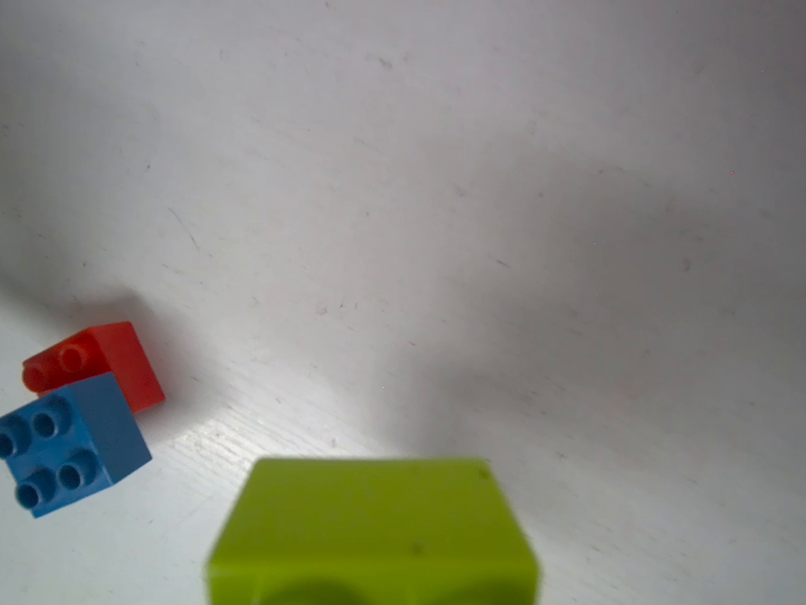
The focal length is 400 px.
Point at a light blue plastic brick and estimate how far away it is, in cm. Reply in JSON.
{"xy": [72, 445], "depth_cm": 12.1}
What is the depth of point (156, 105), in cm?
13.5
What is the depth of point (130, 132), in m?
0.137
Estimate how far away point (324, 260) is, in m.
0.138
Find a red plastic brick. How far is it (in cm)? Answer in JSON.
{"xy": [103, 349], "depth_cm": 13.4}
